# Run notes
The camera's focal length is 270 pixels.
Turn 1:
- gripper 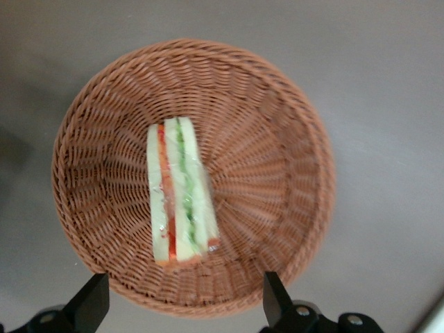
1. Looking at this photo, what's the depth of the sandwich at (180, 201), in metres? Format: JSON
{"estimate_m": 0.233}
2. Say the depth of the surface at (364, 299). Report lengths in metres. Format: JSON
{"estimate_m": 0.344}
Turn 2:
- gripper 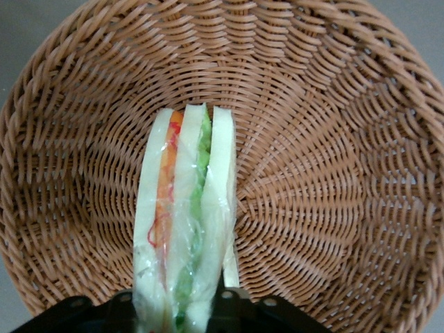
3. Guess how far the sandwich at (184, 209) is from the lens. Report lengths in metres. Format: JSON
{"estimate_m": 0.119}
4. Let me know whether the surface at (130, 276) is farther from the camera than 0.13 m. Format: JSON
{"estimate": true}
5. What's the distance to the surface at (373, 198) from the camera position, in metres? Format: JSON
{"estimate_m": 0.195}
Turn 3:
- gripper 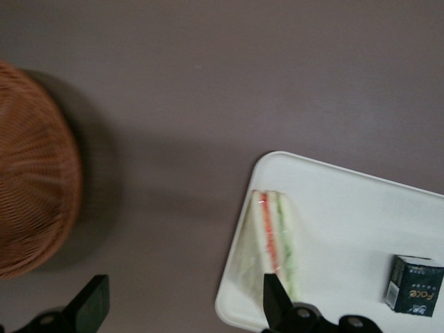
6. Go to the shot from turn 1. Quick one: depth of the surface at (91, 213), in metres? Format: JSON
{"estimate_m": 0.307}
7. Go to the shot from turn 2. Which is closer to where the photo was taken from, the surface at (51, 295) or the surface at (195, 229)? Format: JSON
{"estimate": "surface at (195, 229)"}
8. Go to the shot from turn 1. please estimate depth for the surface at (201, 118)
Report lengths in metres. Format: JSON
{"estimate_m": 0.302}
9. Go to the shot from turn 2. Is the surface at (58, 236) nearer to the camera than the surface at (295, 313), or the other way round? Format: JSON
{"estimate": "surface at (295, 313)"}
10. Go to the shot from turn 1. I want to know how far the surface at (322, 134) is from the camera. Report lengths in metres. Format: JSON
{"estimate_m": 0.259}
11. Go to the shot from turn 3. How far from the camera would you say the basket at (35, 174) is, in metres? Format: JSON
{"estimate_m": 0.370}
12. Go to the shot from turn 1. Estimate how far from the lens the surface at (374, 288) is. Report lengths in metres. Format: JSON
{"estimate_m": 0.341}
